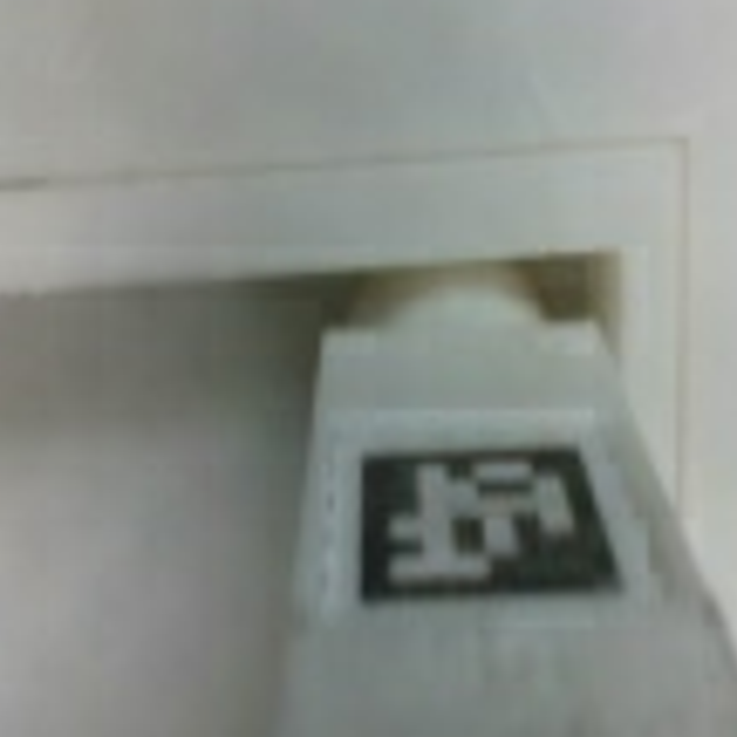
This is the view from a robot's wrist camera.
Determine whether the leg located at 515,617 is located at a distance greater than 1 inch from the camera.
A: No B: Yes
B: Yes
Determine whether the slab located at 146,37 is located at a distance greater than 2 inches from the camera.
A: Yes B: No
A: Yes
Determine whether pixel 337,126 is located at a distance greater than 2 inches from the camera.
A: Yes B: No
A: Yes
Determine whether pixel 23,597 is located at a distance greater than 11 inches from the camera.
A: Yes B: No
B: No
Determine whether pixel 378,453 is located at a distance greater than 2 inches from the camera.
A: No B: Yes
B: Yes
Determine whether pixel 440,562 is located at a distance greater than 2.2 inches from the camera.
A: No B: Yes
B: Yes
